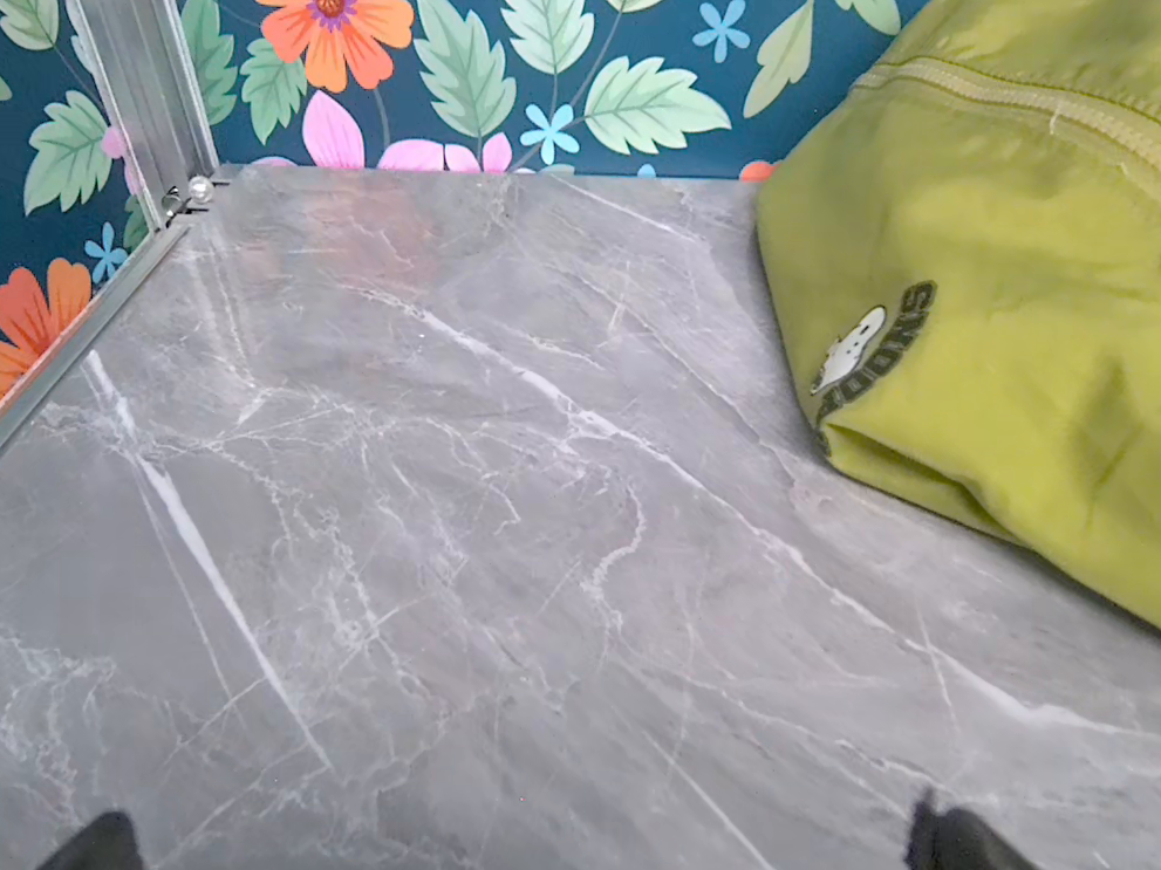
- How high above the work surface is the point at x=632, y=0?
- Approx. 7.0 cm.
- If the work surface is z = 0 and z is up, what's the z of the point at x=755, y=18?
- Approx. 6.2 cm.
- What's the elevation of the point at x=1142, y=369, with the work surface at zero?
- Approx. 5.4 cm.
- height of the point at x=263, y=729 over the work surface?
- Approx. 0.0 cm.
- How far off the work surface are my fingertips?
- Approx. 8.5 cm.
